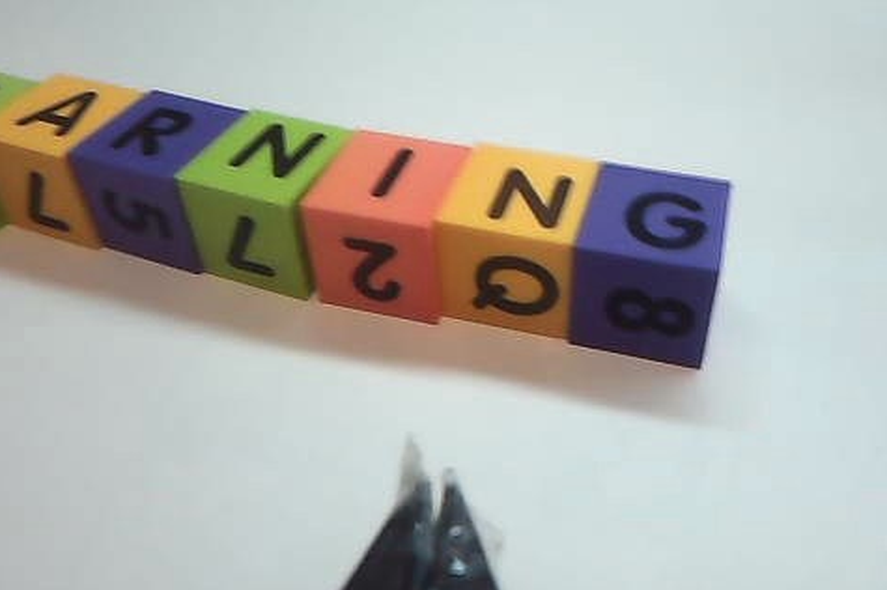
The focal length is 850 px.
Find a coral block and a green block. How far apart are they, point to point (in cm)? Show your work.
Coral block: pixel (372, 206), depth ≈ 30.8 cm
Green block: pixel (243, 185), depth ≈ 31.8 cm
Offset across the image ≈ 5.0 cm
Depth offset = 31.8 - 30.8 = 1.0 cm
Distance = √(offset across the image² + depth offset²) = √(5.0² + 1.0²) = 5.1 cm
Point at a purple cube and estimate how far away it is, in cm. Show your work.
Location: (654, 228)
Edges: (630, 353), (663, 171)
Apparent size = √((663 - 630)² + (353 - 171)²) = 185 px
Actual size ≈ 6.9 cm
Depth = focal length × actual size / apparent size = 850 × 6.9 / 185 = 31.7 cm
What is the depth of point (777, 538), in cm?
26.0
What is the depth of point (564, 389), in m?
0.30
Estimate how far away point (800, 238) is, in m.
0.37
